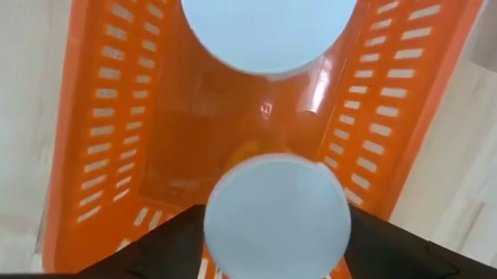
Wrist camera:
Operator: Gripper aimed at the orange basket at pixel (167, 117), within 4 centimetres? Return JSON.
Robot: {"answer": false}
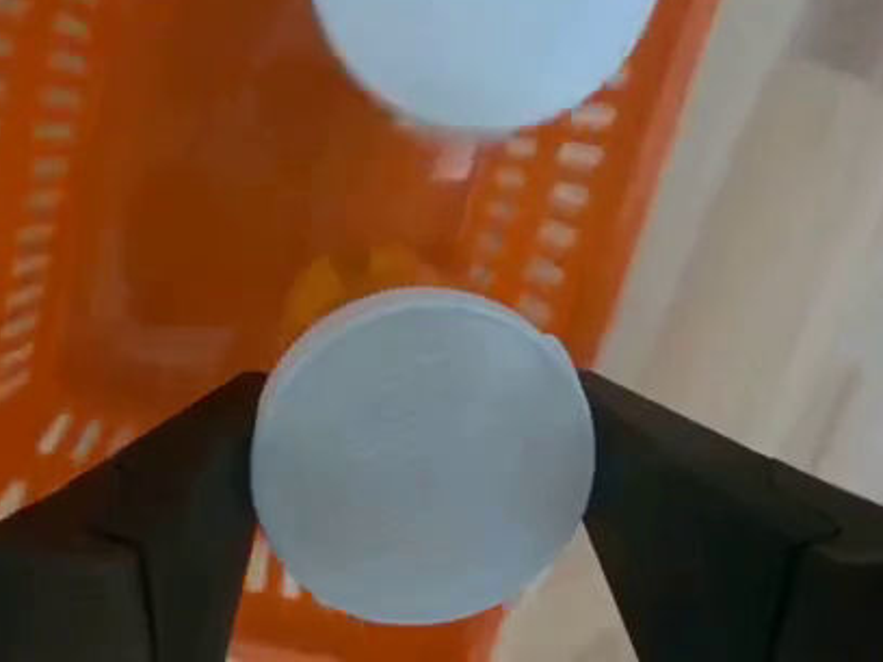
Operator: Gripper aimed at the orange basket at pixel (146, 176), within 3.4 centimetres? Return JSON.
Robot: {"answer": false}
